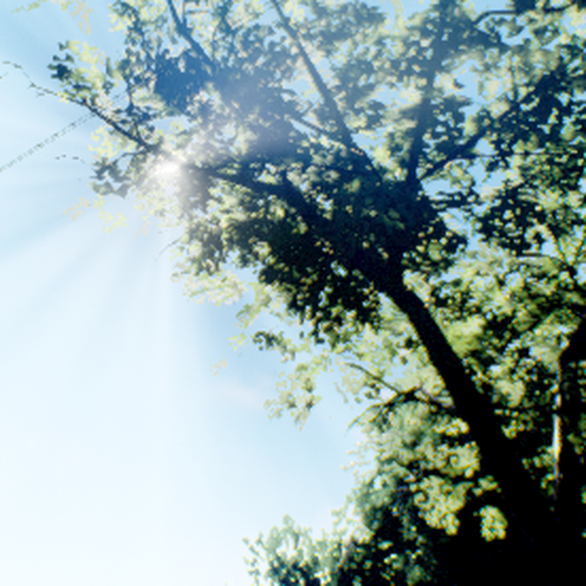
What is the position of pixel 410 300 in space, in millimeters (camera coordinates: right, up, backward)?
(1770, 40, -11818)

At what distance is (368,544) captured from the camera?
117ft

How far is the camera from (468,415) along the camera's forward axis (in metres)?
9.83

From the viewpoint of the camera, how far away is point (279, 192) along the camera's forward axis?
13310mm

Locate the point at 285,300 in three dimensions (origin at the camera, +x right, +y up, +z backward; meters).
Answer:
(-0.28, 0.00, -14.81)

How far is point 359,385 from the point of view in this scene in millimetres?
16286

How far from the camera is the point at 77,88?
11898 millimetres

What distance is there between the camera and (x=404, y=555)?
3384cm

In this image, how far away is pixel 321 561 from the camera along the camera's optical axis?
113 feet

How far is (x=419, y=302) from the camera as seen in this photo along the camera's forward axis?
11.8m

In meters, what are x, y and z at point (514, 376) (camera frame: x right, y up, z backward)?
(4.58, -1.54, -16.74)

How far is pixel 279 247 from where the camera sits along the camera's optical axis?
46.6 feet
